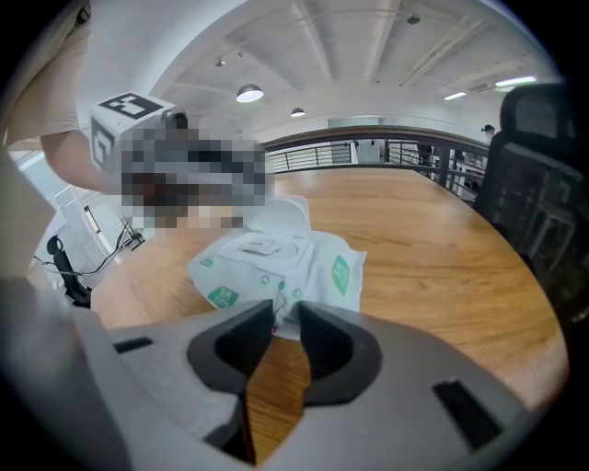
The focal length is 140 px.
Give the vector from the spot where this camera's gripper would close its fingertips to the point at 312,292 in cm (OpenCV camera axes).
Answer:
(2.8, -0.1, 0.8)

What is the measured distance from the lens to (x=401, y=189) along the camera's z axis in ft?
1.123

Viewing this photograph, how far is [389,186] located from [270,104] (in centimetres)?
671.1

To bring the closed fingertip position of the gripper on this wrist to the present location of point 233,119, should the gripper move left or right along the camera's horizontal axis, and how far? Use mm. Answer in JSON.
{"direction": "left", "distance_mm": 2399}

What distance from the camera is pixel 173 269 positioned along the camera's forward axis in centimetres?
21.3

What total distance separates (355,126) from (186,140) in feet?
2.933

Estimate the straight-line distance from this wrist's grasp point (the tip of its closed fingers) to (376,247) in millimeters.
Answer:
154

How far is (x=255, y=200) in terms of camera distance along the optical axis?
0.383 feet

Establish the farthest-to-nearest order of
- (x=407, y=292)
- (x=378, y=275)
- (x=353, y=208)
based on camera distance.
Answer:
(x=353, y=208) → (x=378, y=275) → (x=407, y=292)

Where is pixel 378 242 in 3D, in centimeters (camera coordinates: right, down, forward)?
(13.5, 1.3, 18.6)

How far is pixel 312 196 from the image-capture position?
390 millimetres

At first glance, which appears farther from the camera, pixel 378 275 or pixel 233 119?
pixel 233 119

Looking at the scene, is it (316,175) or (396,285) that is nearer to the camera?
(396,285)

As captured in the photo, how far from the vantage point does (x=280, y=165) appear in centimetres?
623.4

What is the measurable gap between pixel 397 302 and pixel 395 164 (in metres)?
0.945

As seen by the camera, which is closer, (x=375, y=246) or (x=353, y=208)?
(x=375, y=246)

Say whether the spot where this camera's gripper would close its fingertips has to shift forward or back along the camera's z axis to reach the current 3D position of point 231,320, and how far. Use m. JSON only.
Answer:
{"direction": "back", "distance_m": 0.039}

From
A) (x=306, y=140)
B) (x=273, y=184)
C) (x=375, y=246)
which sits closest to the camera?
(x=375, y=246)

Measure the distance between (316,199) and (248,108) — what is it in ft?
22.562

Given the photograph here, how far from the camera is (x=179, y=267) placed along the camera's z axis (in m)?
0.216

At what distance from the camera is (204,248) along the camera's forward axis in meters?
0.254

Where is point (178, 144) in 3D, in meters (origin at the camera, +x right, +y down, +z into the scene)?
(-0.106, -0.086, 0.100)

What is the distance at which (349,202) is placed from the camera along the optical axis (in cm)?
31.6

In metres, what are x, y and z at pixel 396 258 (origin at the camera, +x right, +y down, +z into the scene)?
(0.142, 0.032, 0.154)

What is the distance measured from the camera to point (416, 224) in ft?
0.653

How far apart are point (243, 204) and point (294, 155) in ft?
22.408

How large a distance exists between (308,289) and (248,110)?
730.8 cm
